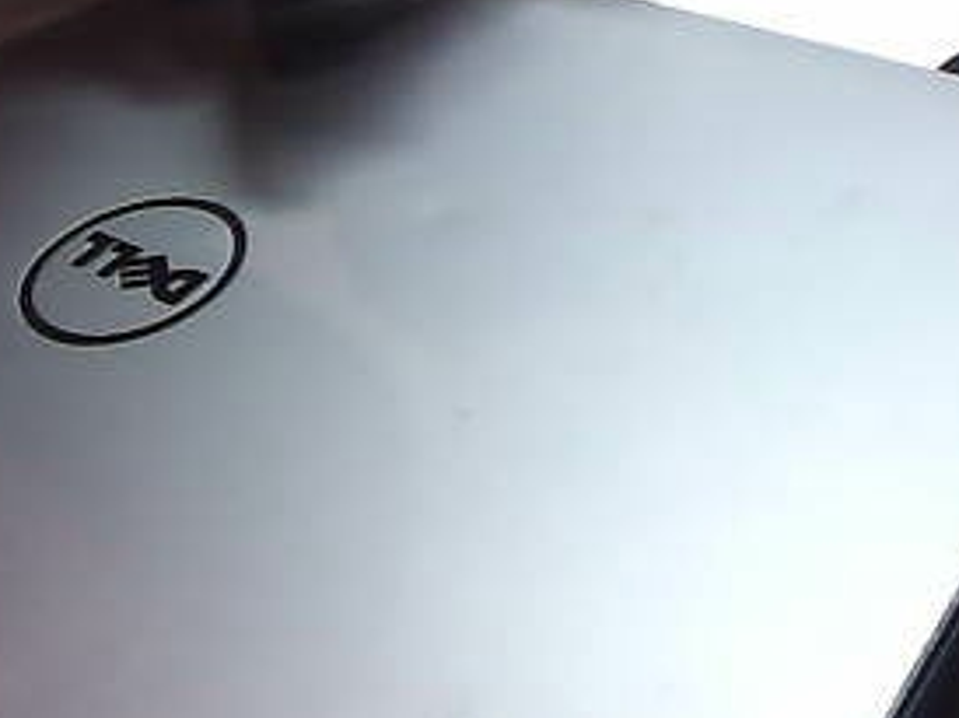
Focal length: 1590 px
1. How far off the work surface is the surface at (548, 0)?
2.5 centimetres
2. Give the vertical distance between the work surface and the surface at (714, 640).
2.4 centimetres
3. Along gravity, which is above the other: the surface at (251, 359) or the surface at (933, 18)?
the surface at (251, 359)
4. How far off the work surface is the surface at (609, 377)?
2.4 centimetres
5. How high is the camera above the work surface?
20.4 centimetres
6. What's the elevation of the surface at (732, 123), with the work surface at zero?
2.5 centimetres
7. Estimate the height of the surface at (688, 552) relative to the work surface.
2.3 centimetres
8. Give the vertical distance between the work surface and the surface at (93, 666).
2.3 centimetres
